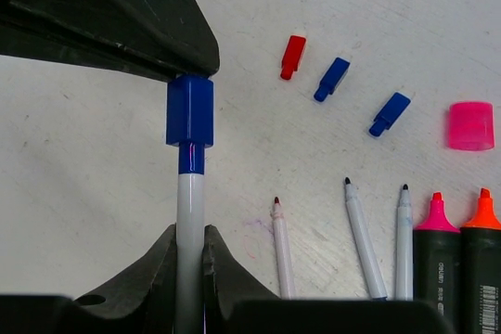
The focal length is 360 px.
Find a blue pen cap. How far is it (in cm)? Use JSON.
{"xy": [190, 92], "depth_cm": 12.2}
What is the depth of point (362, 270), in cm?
24.7
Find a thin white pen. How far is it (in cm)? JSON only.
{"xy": [378, 291], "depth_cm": 23.5}
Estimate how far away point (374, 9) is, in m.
0.29
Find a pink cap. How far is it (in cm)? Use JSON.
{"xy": [470, 124], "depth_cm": 24.3}
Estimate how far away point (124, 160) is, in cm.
30.0
